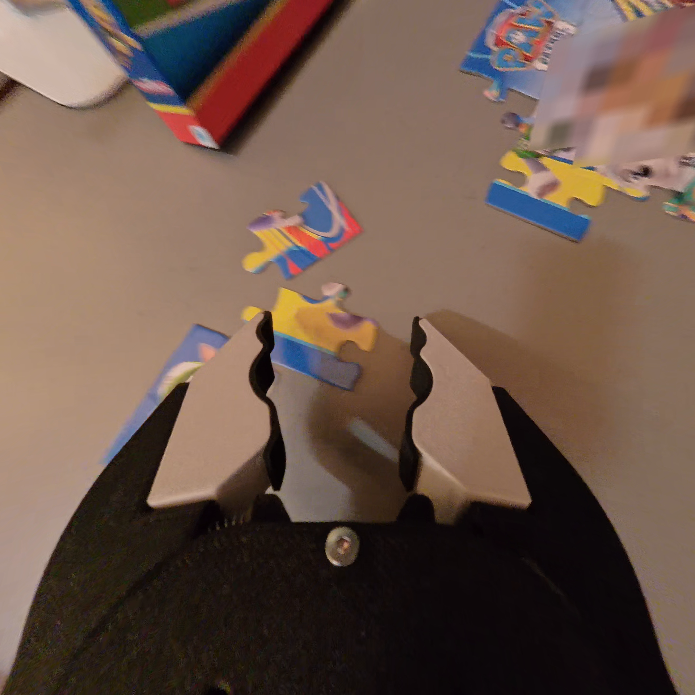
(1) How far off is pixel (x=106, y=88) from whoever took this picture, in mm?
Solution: 207 mm
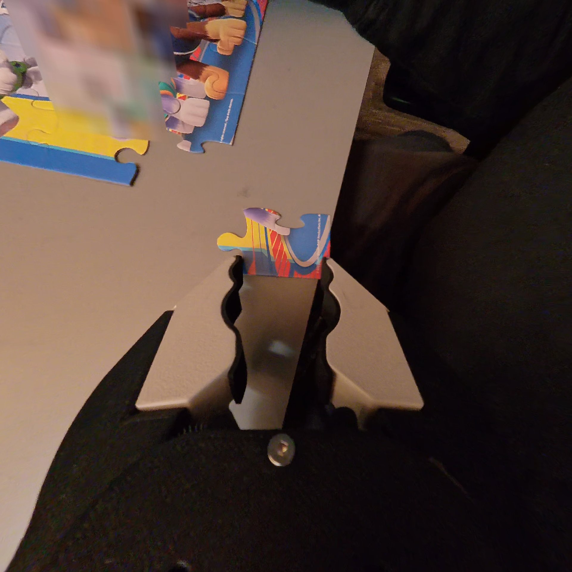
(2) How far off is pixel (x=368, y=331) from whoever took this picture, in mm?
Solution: 85 mm
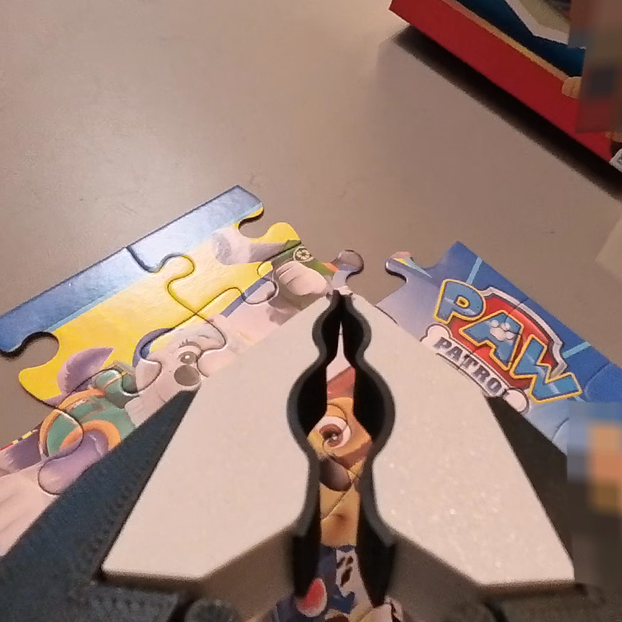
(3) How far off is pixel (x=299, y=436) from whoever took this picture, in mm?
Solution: 86 mm
